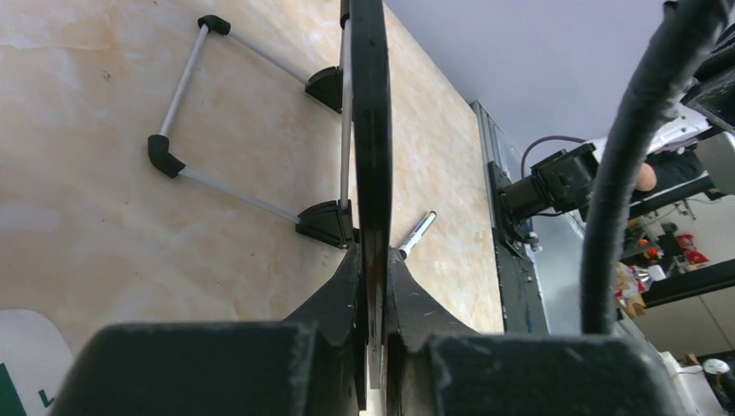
**Question:** The surface at x=410, y=231 vs the surface at x=181, y=16, which is nearer the lens? Answer in a sentence.
**Answer:** Of the surface at x=181, y=16 and the surface at x=410, y=231, the one nearer the lens is the surface at x=181, y=16.

**Question:** Estimate depth: the surface at x=661, y=315. Answer in a sentence.
**Answer:** Along the camera's viewing axis, the surface at x=661, y=315 is 381.6 cm out.

**Question:** distance camera the surface at x=252, y=94
Answer in a sentence.
**Answer:** Along the camera's viewing axis, the surface at x=252, y=94 is 29.8 cm out.

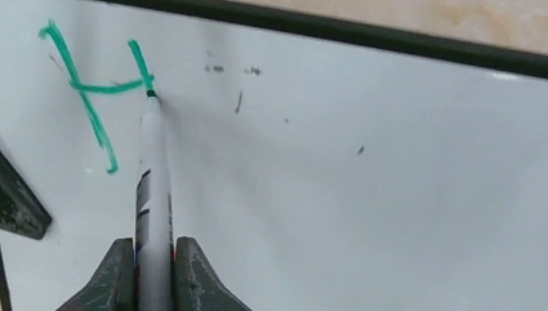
**Question:** The surface at x=155, y=297 vs the surface at x=79, y=116, which is nearer the lens? Answer in a sentence.
**Answer:** Of the surface at x=79, y=116 and the surface at x=155, y=297, the one nearer the lens is the surface at x=155, y=297.

**Question:** Estimate depth: the surface at x=71, y=4. Answer in a sentence.
**Answer:** Along the camera's viewing axis, the surface at x=71, y=4 is 16.6 cm out.

**Question:** distance camera the surface at x=204, y=107
Answer in a sentence.
**Answer:** Along the camera's viewing axis, the surface at x=204, y=107 is 18.5 cm out.

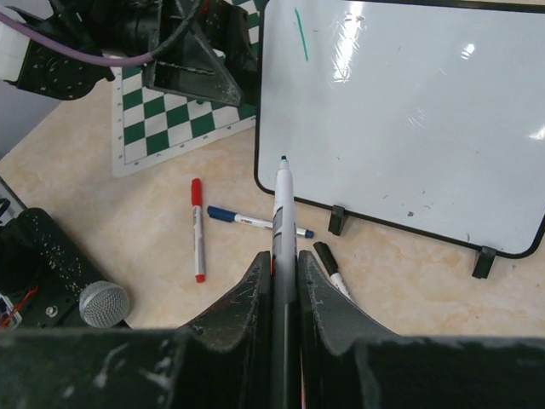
**Question:** The surface at x=48, y=66 vs the surface at x=95, y=279, which is nearer the lens? Answer in a sentence.
**Answer:** Of the surface at x=95, y=279 and the surface at x=48, y=66, the one nearer the lens is the surface at x=48, y=66.

**Question:** Estimate depth: the surface at x=421, y=153. Answer in a sentence.
**Answer:** Along the camera's viewing axis, the surface at x=421, y=153 is 34.6 cm out.

**Question:** distance camera the surface at x=137, y=283
Answer in a sentence.
**Answer:** Along the camera's viewing axis, the surface at x=137, y=283 is 46.7 cm out.

